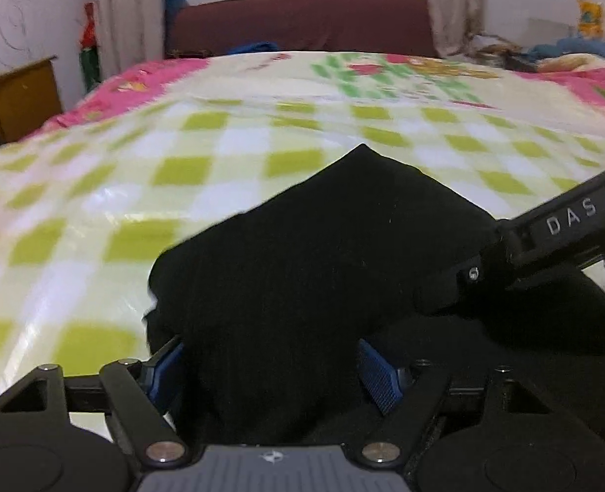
Question: Quick one: depth of the spot at (418, 140)?
Answer: 44 centimeters.

Question: Which one is farther, camera-wise: the spot at (390, 6) or the spot at (118, 313)?
Answer: The spot at (390, 6).

Question: What is the direct line distance between the spot at (218, 78) and the spot at (390, 6)?
Answer: 155 centimeters.

Question: How far is it from the spot at (96, 398) over to the spot at (210, 383)?
Answer: 7 centimeters.

Question: Which is at a greater distance from the camera, the spot at (210, 383) or the spot at (96, 398)?
Answer: The spot at (210, 383).

Question: I'd like to know the distance between the spot at (118, 313) and the spot at (374, 272).
Answer: 16 centimeters.

Question: Pick the farther one: the spot at (218, 78) or the spot at (374, 272).
Answer: The spot at (218, 78).

